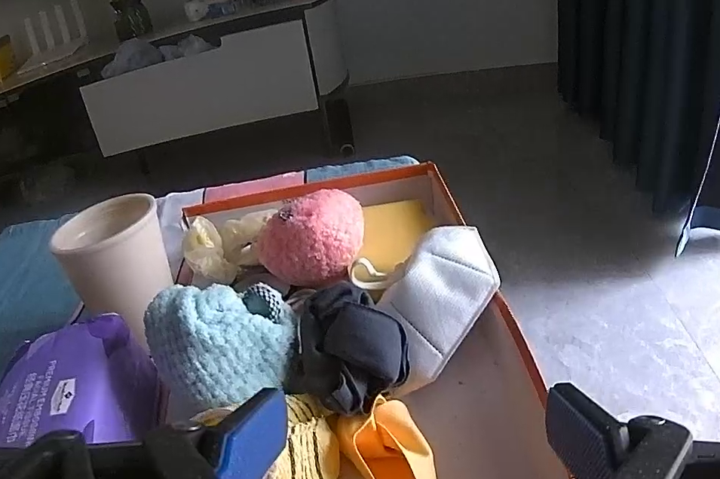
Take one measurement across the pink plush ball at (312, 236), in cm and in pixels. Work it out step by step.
True size ≈ 6.5 cm
Endpoints: (276, 211), (352, 264)
Size in the image = √((352 − 276)² + (264 − 211)²) = 93 px
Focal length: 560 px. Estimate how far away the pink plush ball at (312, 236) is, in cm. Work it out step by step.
Depth = focal length × true size / size in the image = 560 × 6.5 / 93 = 39.1 cm
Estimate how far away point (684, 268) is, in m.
1.000
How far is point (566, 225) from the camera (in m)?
1.157
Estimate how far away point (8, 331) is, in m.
0.436
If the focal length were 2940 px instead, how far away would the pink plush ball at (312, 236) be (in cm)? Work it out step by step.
Depth = focal length × true size / size in the image = 2940 × 6.5 / 93 = 205.5 cm
